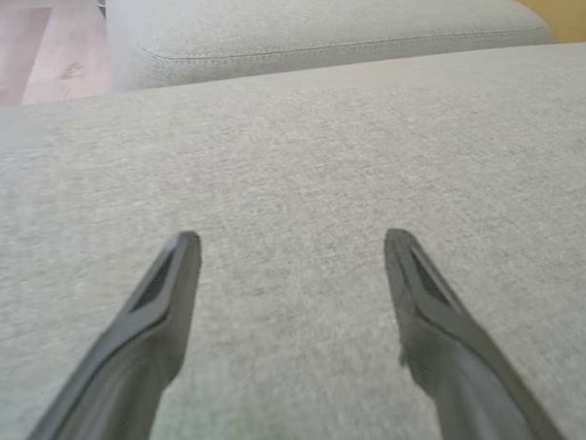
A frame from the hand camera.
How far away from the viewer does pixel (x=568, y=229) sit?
6 inches

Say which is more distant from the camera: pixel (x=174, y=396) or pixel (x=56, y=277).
pixel (x=56, y=277)

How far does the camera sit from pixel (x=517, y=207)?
7 inches

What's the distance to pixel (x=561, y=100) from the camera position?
10 inches

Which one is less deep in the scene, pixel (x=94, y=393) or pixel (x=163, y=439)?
pixel (x=94, y=393)

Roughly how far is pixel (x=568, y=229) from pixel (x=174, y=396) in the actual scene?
5 inches

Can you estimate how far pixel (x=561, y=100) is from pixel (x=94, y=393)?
11 inches

